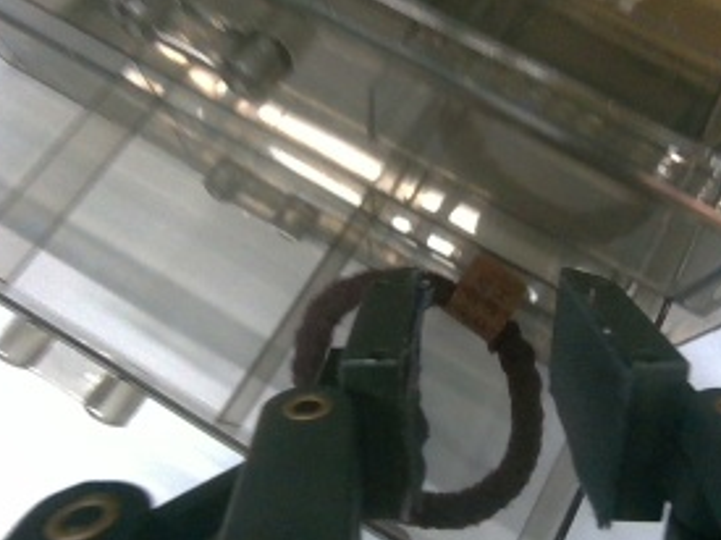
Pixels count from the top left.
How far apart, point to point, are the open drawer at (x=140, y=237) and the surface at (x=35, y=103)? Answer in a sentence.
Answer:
The surface at (x=35, y=103) lies at a distance from the open drawer at (x=140, y=237) of about 67 mm.
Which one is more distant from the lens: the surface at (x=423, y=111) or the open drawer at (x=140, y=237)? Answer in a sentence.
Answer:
Between the surface at (x=423, y=111) and the open drawer at (x=140, y=237), the greater distance from the camera belongs to the open drawer at (x=140, y=237).
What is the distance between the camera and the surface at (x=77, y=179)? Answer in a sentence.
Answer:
In camera coordinates, the surface at (x=77, y=179) has a depth of 208 mm.
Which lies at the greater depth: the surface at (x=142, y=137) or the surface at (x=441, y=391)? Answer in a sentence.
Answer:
Of the pair the surface at (x=142, y=137) and the surface at (x=441, y=391), the one farther out is the surface at (x=142, y=137).
